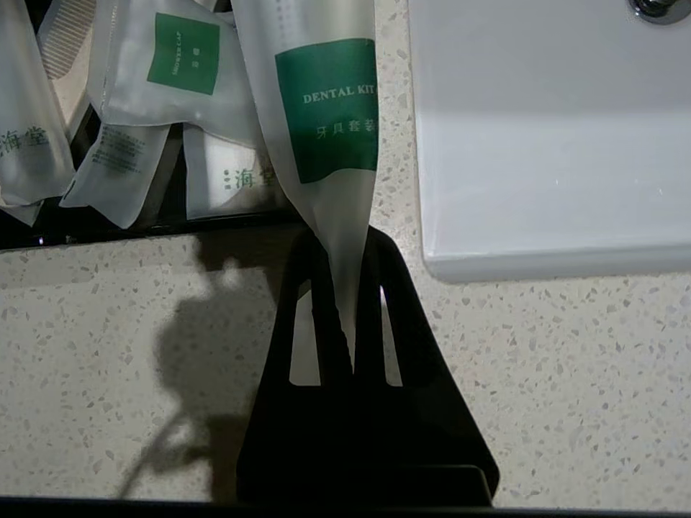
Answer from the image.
Q: will need to grip the green label at <326, 70>, how wide is it
(Unit: metres) Answer in JSON.
A: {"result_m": 0.021}
Q: Tell me how far into the scene the green label at <326, 70> sits, measured from the camera. (Unit: metres) Answer in JSON.
A: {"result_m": 0.100}
